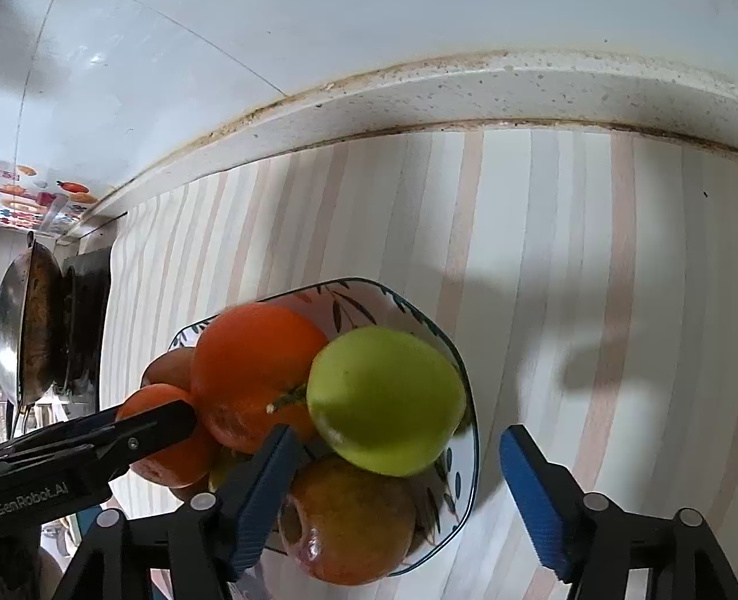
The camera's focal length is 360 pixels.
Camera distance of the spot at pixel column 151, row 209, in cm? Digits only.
40.7

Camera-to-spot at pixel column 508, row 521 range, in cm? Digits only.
14.1

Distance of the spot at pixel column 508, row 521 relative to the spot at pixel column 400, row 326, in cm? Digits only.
11.2

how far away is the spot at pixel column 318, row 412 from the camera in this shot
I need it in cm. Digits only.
12.4

